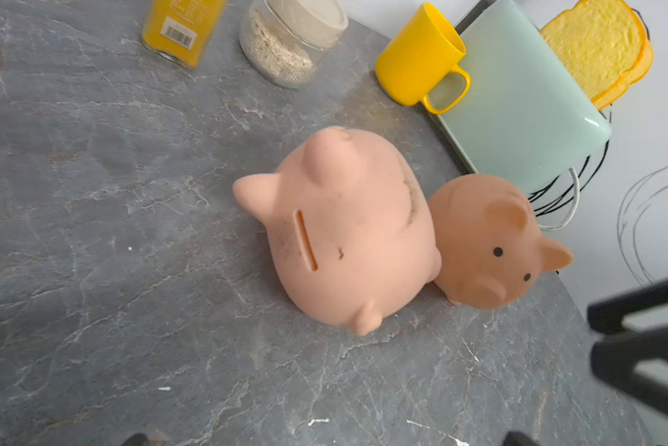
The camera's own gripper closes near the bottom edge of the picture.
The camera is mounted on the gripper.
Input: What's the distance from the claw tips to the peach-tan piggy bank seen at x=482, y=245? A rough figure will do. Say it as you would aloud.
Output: twenty-four centimetres
